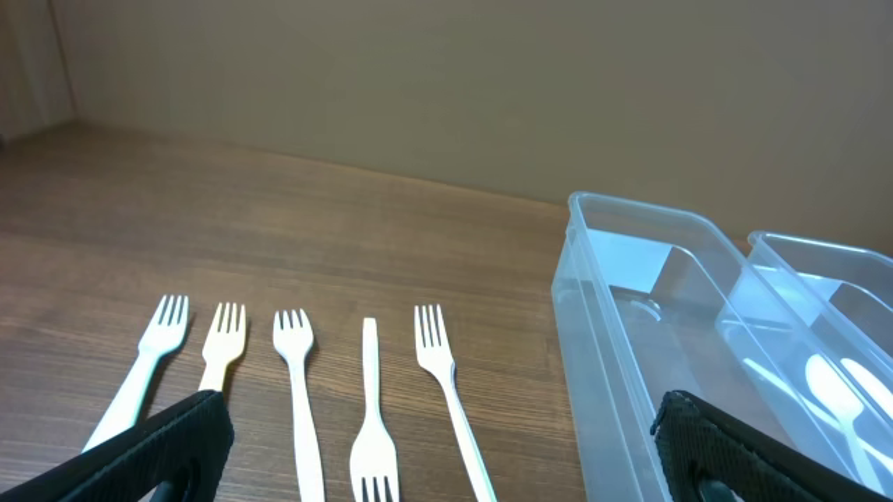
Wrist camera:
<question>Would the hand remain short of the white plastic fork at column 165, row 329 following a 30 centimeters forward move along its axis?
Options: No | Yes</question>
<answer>No</answer>
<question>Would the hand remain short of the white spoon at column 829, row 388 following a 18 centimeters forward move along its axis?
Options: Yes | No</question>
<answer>No</answer>
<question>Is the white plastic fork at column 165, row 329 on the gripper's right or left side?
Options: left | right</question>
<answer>left</answer>
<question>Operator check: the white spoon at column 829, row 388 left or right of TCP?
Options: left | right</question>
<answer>right</answer>
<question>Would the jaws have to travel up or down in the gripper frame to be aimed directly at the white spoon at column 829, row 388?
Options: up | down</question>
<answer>down</answer>
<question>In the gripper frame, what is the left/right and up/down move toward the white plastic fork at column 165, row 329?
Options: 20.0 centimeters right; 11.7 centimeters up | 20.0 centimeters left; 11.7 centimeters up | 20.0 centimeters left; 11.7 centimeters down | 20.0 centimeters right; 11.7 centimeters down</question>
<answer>20.0 centimeters left; 11.7 centimeters down</answer>
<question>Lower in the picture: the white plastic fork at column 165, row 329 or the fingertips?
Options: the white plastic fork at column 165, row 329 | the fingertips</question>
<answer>the fingertips</answer>
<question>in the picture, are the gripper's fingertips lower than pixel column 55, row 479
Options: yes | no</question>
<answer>no</answer>
